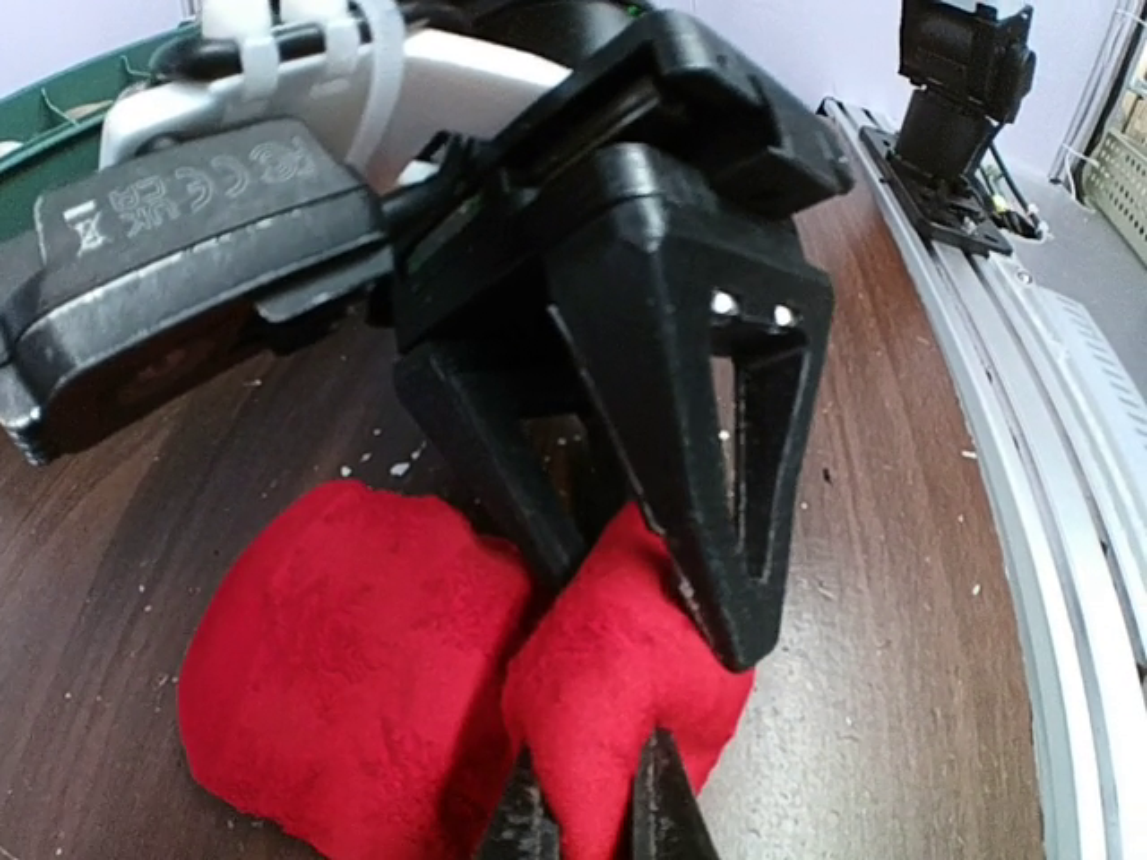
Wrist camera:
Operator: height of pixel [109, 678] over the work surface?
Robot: 0 centimeters
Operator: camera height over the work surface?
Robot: 13 centimeters
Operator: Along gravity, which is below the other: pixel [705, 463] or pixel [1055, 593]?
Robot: pixel [1055, 593]
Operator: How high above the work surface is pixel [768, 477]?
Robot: 5 centimeters
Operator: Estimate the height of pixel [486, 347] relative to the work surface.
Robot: 5 centimeters
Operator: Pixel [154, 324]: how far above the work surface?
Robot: 10 centimeters
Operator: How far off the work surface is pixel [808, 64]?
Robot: 3 centimeters
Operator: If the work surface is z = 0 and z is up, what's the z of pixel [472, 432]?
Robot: 4 centimeters
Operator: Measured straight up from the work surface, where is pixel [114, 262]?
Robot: 10 centimeters
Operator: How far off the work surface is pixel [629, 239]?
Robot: 9 centimeters
